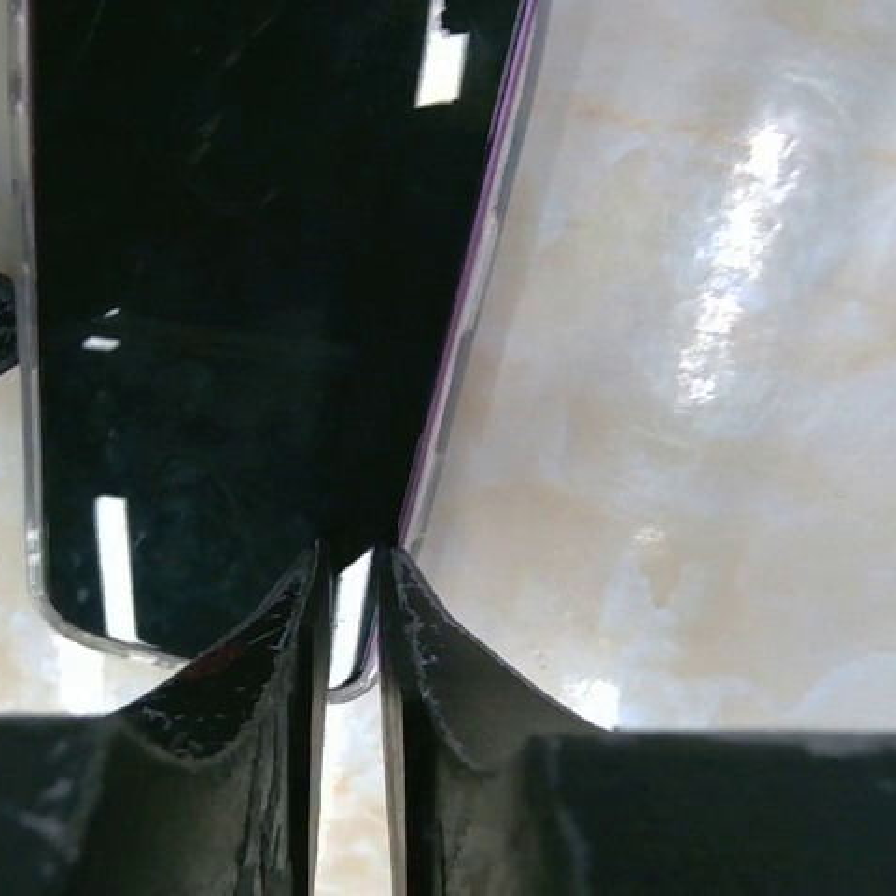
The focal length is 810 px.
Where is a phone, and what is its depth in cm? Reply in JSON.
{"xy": [262, 140], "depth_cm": 12.0}
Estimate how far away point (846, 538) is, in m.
0.15
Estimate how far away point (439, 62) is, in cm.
11.5
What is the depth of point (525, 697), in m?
0.08
